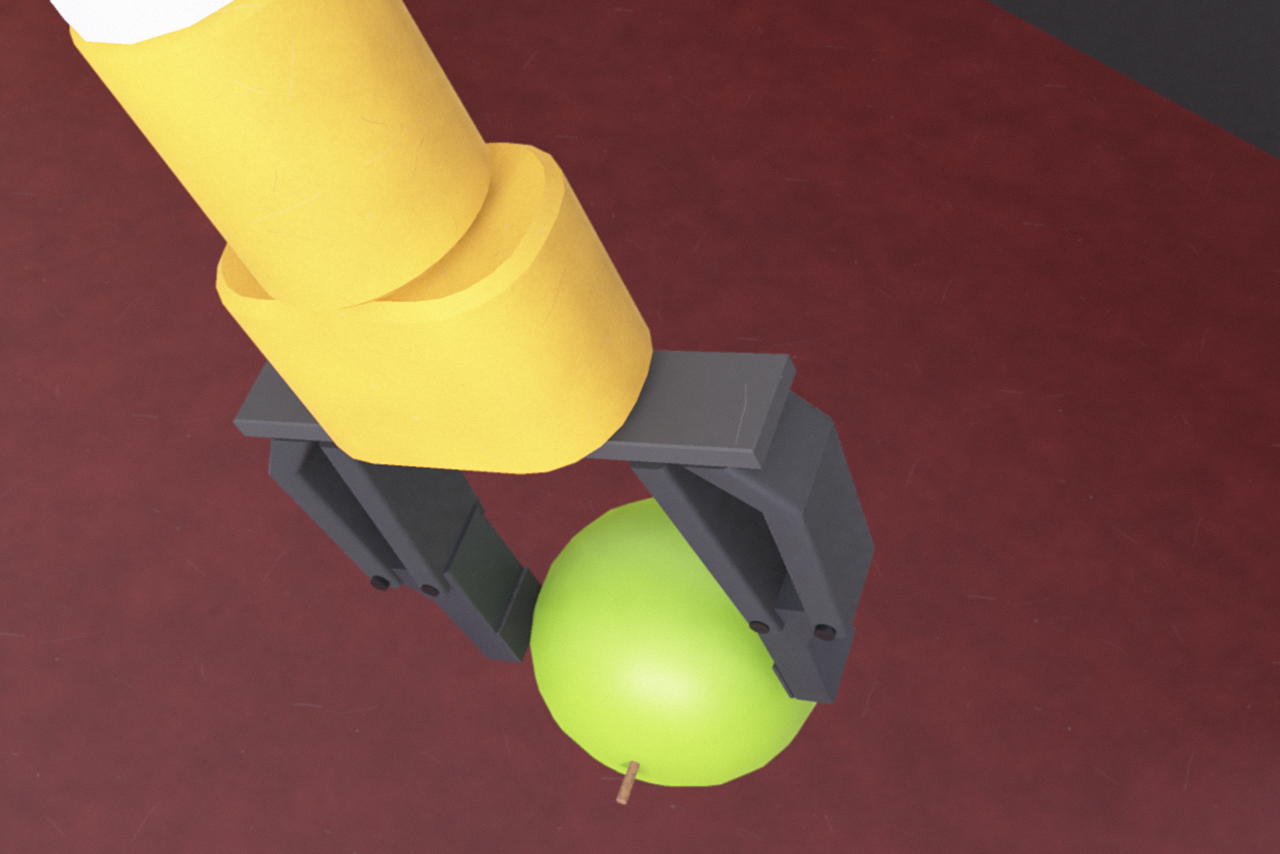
Depth reading at the point at (113, 810)?
=> 1.4 metres.
Depth reading at the point at (338, 230)?
=> 0.3 metres.
Depth reading at the point at (711, 665)?
=> 0.4 metres.
